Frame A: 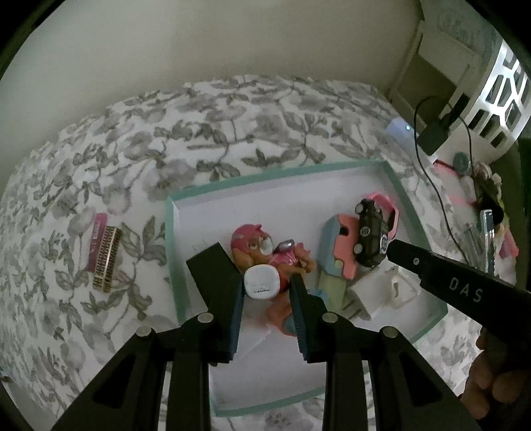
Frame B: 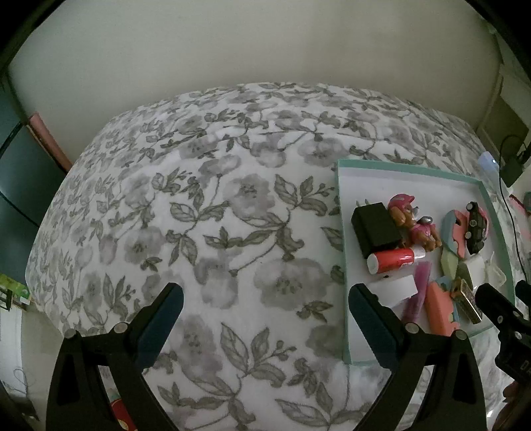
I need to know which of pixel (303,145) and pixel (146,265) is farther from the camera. pixel (303,145)
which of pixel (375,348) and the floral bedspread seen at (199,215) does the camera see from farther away floral bedspread seen at (199,215)
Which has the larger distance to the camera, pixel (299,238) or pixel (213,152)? pixel (213,152)
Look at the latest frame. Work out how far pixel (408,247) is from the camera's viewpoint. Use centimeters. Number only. 18.7
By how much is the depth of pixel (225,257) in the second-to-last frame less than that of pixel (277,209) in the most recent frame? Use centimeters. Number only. 6.8
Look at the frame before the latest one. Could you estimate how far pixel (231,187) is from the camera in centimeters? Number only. 22.2
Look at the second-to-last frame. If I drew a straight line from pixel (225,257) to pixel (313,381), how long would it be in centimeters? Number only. 15.6
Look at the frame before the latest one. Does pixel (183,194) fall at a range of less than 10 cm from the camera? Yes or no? no
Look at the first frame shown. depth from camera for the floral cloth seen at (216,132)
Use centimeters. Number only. 27.5
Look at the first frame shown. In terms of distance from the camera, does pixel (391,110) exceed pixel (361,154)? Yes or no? yes
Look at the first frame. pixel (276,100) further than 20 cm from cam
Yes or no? yes
